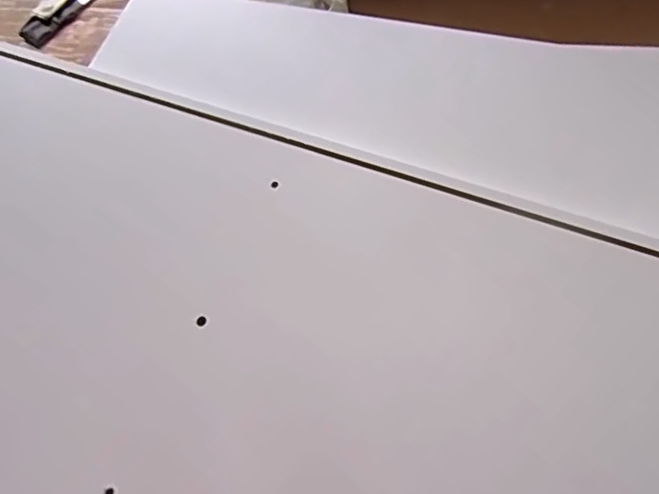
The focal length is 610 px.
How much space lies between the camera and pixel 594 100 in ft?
1.574

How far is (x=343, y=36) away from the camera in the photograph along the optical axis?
475 millimetres

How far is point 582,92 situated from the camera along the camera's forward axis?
0.479 meters

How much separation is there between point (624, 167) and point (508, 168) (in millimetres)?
100

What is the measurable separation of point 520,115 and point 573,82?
54 millimetres

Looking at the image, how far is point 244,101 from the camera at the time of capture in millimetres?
501

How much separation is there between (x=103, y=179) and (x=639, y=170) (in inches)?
17.54

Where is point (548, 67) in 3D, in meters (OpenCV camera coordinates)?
(0.185, -0.150, 0.476)

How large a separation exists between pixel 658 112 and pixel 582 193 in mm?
94

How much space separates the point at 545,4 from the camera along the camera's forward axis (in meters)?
0.576

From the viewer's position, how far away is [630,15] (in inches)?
21.62

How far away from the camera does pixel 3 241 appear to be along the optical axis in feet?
1.640

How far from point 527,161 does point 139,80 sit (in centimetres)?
33.0

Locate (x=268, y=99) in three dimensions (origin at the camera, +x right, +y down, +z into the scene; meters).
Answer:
(-0.047, -0.123, 0.501)

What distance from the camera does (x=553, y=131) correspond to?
1.658 feet

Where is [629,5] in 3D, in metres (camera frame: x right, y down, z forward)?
(0.299, -0.240, 0.546)

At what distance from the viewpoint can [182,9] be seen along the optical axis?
0.473m
